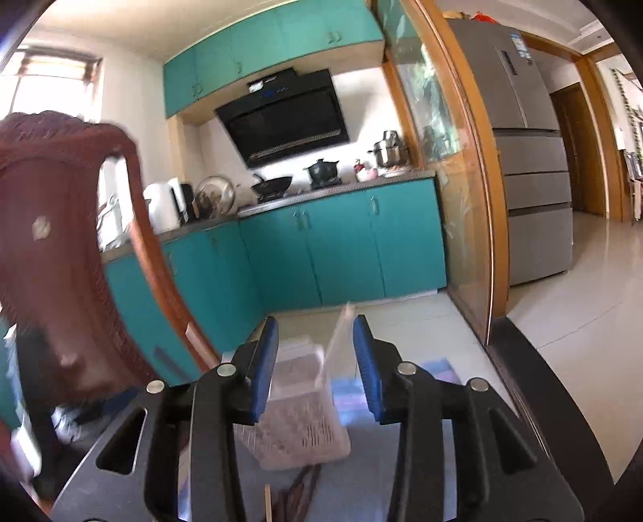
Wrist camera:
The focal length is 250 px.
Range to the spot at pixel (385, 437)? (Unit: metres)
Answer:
Approximately 0.28 meters
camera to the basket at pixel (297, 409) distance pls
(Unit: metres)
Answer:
Approximately 0.24 meters
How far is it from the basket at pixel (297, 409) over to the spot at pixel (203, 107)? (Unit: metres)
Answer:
Approximately 2.27 meters
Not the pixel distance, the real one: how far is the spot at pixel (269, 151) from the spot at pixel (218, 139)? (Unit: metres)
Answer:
Approximately 0.57 meters
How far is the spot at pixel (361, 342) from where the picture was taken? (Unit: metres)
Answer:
Approximately 0.10 meters
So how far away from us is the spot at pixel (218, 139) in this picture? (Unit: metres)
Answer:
Approximately 1.96 meters
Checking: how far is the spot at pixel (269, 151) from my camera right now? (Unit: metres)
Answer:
Approximately 1.87 meters
